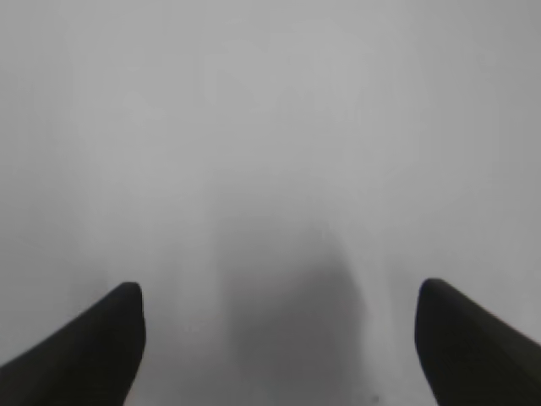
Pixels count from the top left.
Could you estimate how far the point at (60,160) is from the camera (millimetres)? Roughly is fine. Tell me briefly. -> It's about 226 millimetres away.
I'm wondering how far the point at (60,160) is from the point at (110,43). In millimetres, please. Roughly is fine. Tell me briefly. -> It's about 79 millimetres.
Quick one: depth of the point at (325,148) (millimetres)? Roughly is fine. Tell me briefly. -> The camera is 197 millimetres from the point at (325,148).
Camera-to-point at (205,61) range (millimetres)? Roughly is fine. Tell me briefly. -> The point at (205,61) sits about 233 millimetres away.
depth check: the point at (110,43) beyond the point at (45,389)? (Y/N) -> Y
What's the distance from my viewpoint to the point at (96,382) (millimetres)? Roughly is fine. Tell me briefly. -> Close to 92 millimetres.
